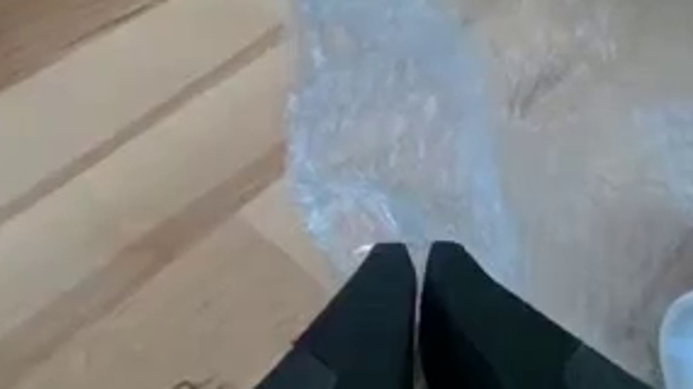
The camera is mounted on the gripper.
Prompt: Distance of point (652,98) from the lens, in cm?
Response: 32.3 centimeters

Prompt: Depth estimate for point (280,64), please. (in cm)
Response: 30.5 centimeters

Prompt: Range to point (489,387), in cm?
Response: 7.2 centimeters

